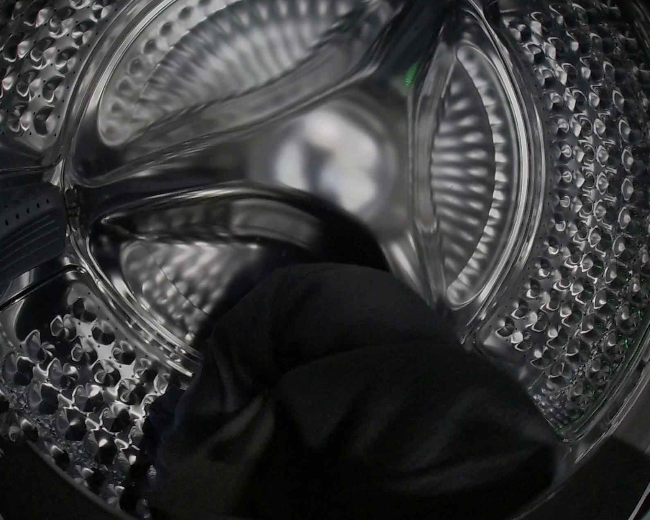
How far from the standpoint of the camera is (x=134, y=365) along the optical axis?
5.72 inches

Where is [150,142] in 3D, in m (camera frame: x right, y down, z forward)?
(-0.128, -0.091, 0.119)

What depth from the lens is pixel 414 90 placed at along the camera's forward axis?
0.399 ft

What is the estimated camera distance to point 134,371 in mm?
142

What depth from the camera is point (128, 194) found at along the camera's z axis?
129 millimetres

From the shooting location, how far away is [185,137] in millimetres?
119

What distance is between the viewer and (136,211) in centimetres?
13.4

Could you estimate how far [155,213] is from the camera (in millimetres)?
136

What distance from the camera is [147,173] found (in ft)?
0.41

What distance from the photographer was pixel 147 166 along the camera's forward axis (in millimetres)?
124
